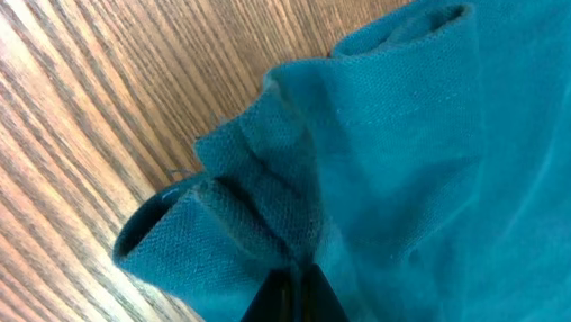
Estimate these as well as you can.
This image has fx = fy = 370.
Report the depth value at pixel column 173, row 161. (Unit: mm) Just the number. 126
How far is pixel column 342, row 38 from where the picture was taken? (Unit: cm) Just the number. 12.0
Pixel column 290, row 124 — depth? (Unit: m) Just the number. 0.124
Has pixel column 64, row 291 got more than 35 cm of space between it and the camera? No.
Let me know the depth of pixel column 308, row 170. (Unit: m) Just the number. 0.130
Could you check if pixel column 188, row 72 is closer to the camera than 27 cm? Yes.
